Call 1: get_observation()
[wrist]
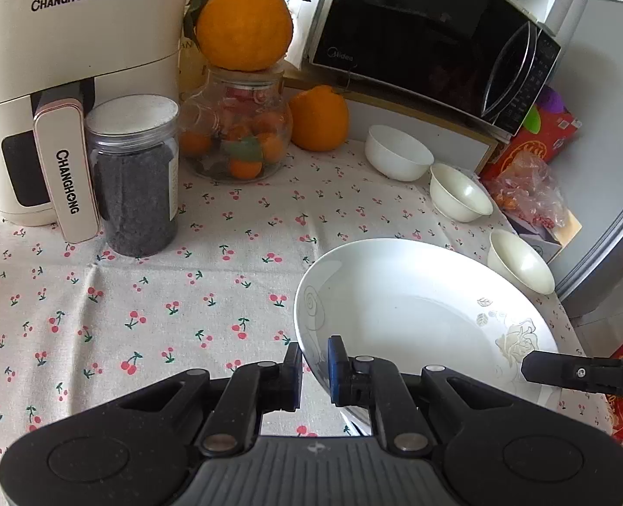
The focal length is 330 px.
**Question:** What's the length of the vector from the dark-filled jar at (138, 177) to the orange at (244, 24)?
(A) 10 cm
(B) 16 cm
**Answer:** (B)

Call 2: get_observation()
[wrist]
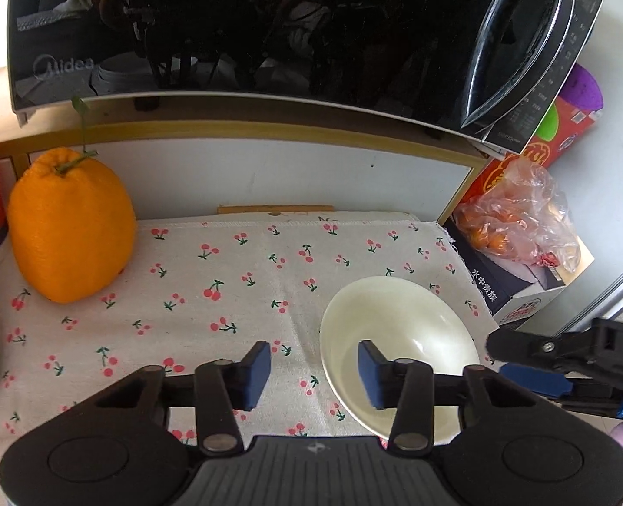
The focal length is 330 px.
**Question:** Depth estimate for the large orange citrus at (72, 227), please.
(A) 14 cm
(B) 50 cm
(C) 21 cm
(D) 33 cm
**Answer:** (A)

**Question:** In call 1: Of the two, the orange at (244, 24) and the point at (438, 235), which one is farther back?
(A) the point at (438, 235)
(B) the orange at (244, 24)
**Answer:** (A)

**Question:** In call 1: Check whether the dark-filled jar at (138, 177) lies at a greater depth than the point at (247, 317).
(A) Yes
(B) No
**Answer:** (B)

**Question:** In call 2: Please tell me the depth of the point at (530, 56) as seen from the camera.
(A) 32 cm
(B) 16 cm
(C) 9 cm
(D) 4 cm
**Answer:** (B)

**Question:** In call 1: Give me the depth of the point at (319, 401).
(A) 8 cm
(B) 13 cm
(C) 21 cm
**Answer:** (C)

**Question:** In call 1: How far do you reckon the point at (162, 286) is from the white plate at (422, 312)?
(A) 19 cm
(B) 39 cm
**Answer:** (A)

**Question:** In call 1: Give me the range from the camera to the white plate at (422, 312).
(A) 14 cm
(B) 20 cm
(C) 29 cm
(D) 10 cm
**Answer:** (B)

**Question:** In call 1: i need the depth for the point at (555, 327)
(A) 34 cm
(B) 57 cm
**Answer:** (A)

